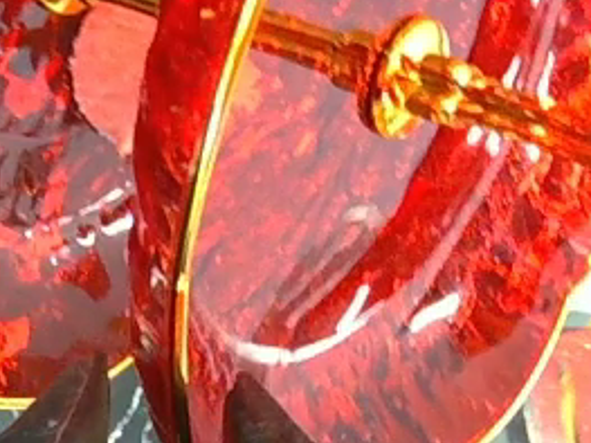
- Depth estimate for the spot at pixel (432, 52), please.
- 17.5 centimeters
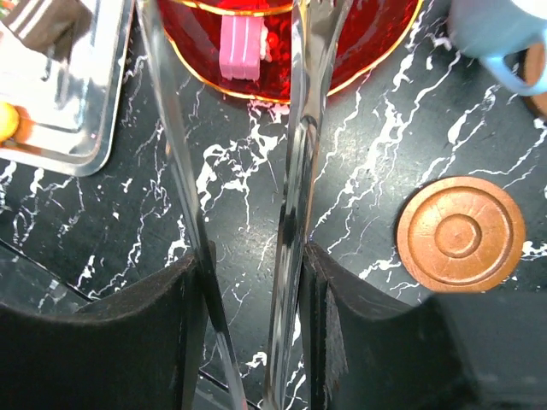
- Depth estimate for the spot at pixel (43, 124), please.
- 35.0 centimeters
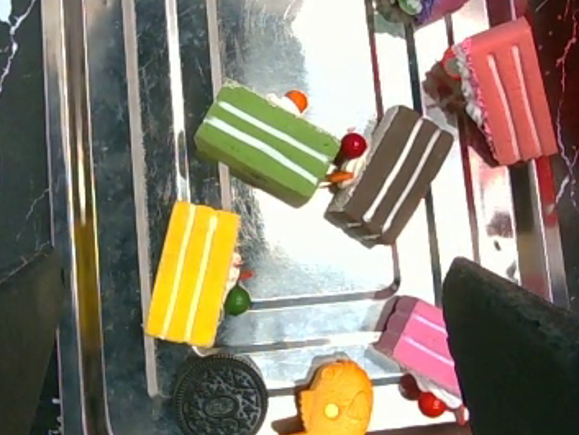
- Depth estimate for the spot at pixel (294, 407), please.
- 32.7 centimeters
